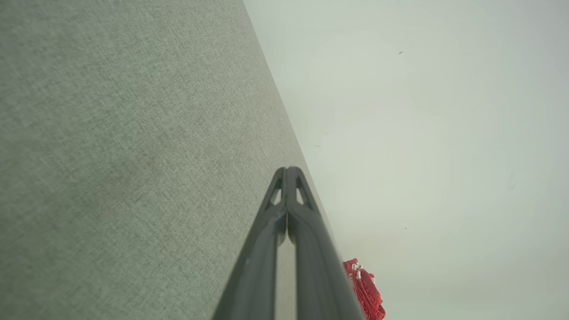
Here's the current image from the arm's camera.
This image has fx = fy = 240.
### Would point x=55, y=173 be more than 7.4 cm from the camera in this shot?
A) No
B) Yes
B

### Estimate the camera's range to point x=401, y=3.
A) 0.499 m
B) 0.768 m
A

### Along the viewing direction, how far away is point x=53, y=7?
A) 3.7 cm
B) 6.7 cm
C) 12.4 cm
C

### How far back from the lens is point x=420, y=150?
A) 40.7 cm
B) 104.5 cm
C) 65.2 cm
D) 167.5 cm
C

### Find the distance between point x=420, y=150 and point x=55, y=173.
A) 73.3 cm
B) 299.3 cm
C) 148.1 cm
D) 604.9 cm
A

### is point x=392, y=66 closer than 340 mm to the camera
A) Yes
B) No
B

